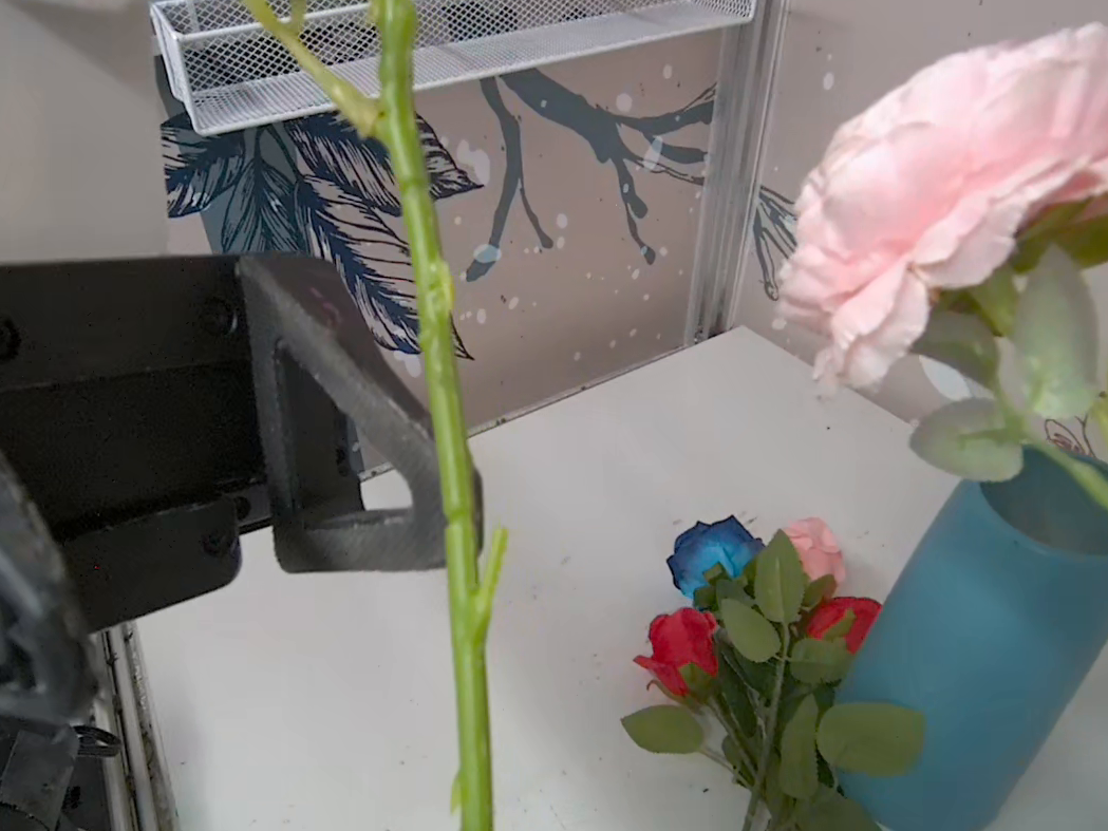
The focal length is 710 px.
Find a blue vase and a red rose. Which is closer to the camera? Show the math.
Blue vase: pixel (1008, 602), depth ≈ 30.4 cm
Red rose: pixel (677, 633), depth ≈ 48.1 cm
Compare the depths: 30.4 < 48.1
Closer to the camera: blue vase
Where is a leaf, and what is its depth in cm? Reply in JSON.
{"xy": [875, 734], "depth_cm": 38.5}
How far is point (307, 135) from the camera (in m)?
0.572
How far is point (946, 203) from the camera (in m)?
0.131
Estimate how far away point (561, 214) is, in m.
0.720
